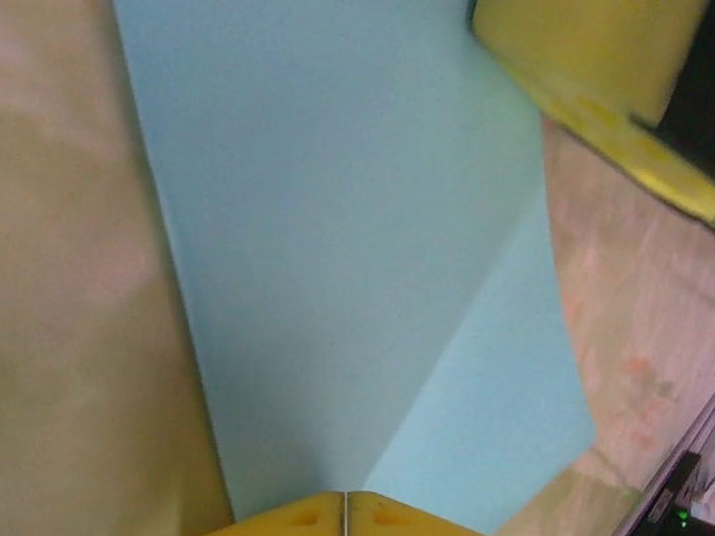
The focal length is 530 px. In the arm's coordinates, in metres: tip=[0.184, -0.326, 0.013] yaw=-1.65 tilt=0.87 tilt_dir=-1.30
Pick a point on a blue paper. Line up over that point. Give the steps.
Blue paper: at (344, 147)
Going straight down, the gripper lands at: (337, 480)
Gap right in the image ≈ -0.001 m
Gap up in the image ≈ 0.058 m
Image right, in the arm's axes = (cos(yaw), sin(yaw)) = (cos(-1.65), sin(-1.65)) = (-0.079, -0.997)
Image up, in the arm's axes = (-sin(yaw), cos(yaw)) = (0.997, -0.079)
Move = gap right × image right + gap up × image up = -0.001 × (-0.079, -0.997) + 0.058 × (0.997, -0.079) = (0.058, -0.004) m
Goal = tip + move = (0.184, -0.326) + (0.058, -0.004) = (0.242, -0.330) m
Length of the move = √(0.058² + (-0.004)²) = 0.058 m
Lined up before moving (within 0.02 m)? 0.058 ≥ 0.02, so no
